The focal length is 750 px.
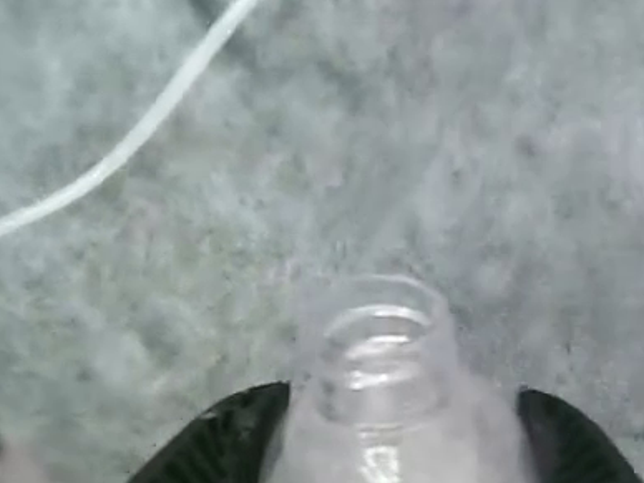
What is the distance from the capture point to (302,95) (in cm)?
14.6

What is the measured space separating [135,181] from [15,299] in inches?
1.72

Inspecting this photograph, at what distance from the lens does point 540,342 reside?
15.5 cm

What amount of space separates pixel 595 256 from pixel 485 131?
3.4cm

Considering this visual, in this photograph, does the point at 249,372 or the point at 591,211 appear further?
the point at 249,372

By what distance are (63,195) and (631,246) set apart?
0.385ft

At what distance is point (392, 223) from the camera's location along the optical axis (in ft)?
0.499

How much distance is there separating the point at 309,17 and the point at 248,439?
7.5 cm

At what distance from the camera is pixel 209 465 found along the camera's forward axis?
112mm

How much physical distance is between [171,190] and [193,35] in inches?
1.25

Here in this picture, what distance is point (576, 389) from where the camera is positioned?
0.518 ft

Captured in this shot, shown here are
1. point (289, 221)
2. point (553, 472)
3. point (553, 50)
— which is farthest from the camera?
point (289, 221)

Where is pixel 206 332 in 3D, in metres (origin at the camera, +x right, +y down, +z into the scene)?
(-0.026, 0.021, 0.173)

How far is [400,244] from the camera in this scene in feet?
0.503

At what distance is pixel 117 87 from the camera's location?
153mm

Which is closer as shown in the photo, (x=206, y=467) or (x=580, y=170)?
(x=206, y=467)

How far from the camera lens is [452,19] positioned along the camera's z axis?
13.4 cm

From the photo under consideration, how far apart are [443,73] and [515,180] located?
24 mm

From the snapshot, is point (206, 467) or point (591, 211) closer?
point (206, 467)

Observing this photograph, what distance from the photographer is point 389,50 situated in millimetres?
138

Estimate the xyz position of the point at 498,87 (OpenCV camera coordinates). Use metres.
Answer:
(0.032, -0.028, 0.136)

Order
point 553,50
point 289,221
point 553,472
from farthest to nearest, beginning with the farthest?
point 289,221 > point 553,50 > point 553,472

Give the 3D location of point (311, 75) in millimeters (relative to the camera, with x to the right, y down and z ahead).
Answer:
(-2, -31, 144)
